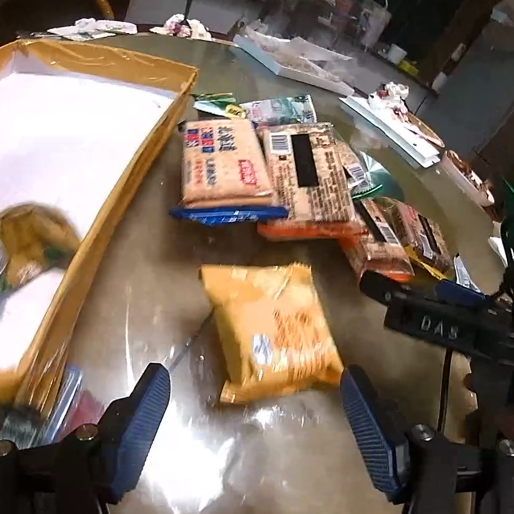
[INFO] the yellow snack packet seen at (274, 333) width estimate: 5cm
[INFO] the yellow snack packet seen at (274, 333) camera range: 14cm
